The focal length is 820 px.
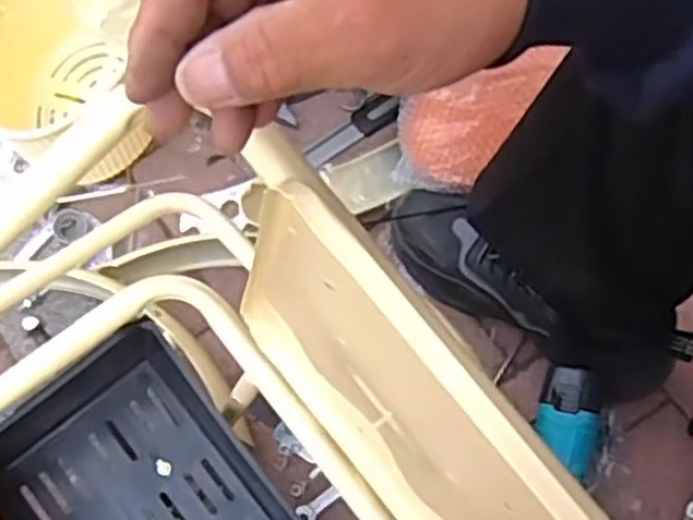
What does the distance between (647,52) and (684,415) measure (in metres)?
0.57

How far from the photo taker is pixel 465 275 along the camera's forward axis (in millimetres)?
774

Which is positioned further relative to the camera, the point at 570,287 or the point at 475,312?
the point at 475,312

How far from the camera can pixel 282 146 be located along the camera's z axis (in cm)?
34.2

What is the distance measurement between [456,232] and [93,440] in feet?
1.23

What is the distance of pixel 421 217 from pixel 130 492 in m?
0.37

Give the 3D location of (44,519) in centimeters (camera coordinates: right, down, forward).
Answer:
(-23.1, 19.9, 59.6)

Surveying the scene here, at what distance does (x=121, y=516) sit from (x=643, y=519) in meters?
0.46

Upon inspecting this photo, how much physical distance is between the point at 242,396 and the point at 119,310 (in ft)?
0.36

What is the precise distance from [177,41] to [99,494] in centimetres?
45.2

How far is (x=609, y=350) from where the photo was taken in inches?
28.41

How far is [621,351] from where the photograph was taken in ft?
2.37

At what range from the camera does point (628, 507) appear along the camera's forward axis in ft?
2.49

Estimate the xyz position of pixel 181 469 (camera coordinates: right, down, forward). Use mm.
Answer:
(-128, 163, 621)

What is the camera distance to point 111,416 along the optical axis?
625mm

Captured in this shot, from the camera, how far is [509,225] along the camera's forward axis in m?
0.67

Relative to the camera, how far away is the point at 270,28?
0.25 metres

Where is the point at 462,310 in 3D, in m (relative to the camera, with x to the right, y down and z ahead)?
(0.110, 0.050, 0.820)

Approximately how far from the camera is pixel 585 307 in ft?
2.24
